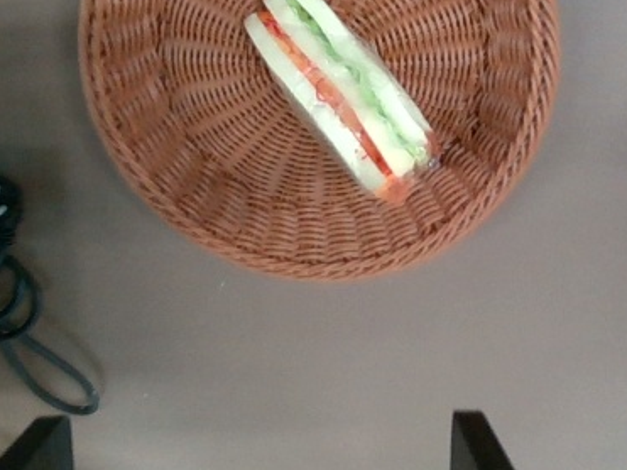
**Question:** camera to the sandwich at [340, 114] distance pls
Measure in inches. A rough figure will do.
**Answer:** 14 inches.

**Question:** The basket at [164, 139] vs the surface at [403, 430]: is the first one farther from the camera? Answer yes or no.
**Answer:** No.

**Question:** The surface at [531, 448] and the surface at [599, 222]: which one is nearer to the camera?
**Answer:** The surface at [599, 222].

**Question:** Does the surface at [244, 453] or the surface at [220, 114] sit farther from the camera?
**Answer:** The surface at [244, 453].

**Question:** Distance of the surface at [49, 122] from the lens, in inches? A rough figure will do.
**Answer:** 19 inches.

